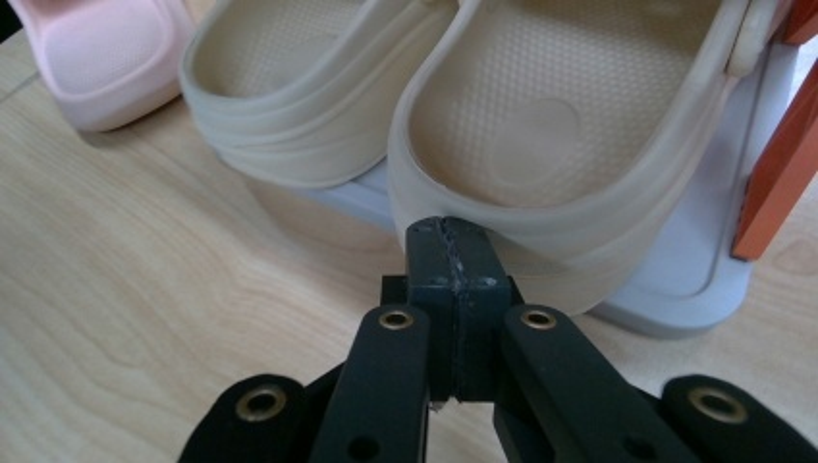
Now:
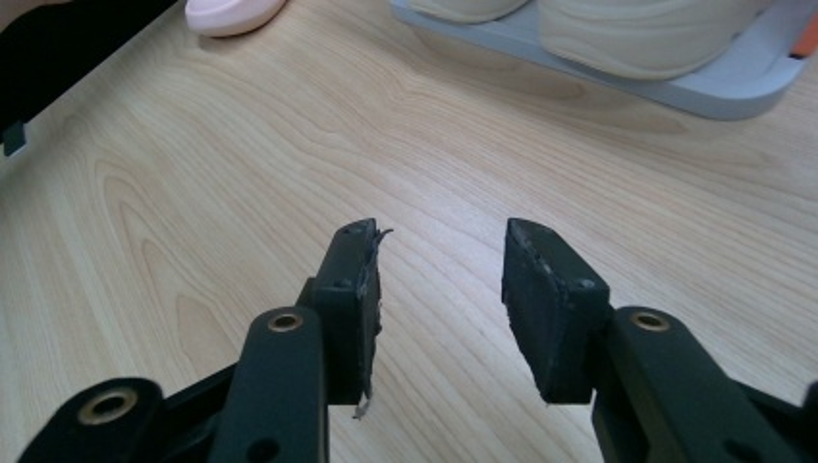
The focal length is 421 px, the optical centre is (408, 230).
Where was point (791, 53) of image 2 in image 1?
[731, 255]
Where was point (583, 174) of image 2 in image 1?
hidden
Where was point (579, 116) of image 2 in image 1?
hidden
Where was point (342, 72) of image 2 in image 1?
[145, 251]
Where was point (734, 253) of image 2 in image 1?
out of view
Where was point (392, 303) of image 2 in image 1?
out of view
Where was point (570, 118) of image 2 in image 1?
hidden
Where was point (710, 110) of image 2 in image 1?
[652, 332]
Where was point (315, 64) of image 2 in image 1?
[105, 236]
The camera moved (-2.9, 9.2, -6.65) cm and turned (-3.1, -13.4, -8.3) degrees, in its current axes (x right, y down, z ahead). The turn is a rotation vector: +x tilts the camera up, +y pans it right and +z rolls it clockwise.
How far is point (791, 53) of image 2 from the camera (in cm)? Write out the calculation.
In image 1: (731, 255)
Lens distortion: small
With the camera's turn undone = (731, 255) rotated by (3.1, 13.4, 8.3) degrees = (915, 302)
Disparity in y = 302 - 53 = 249 px
Pixels from centre = 302 - 230 = 72 px
Depth = (focal length · move down - pixels from centre · move ahead) / disparity = (421 · 9.2 - 72 · (-6.65)) / 249 = (3873.2 - (-478.8)) / 249 = 4352 / 249 = 17.5 cm
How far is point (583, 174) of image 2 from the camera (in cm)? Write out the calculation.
In image 1: hidden, so can't triangulate
Depth by eye ≈ 19.2 cm
